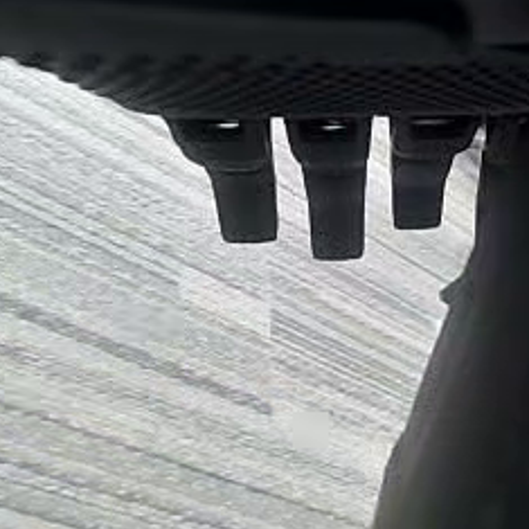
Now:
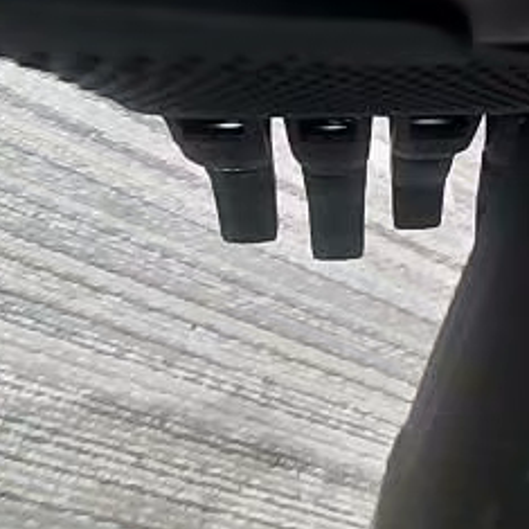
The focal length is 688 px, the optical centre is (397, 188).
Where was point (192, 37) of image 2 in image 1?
on the gripper
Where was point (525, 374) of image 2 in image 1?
on the gripper
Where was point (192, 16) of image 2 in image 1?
on the gripper
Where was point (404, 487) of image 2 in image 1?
on the gripper
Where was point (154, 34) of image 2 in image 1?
on the gripper
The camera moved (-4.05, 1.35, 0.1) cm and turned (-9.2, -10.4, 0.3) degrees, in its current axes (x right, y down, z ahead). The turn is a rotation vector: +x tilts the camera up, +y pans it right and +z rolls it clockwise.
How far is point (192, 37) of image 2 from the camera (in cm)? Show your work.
Match in image 1: it moves with the camera, so can't triangulate
Depth ≈ 6.7 cm
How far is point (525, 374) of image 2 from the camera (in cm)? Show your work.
Match in image 1: it moves with the camera, so can't triangulate
Depth ≈ 6.2 cm
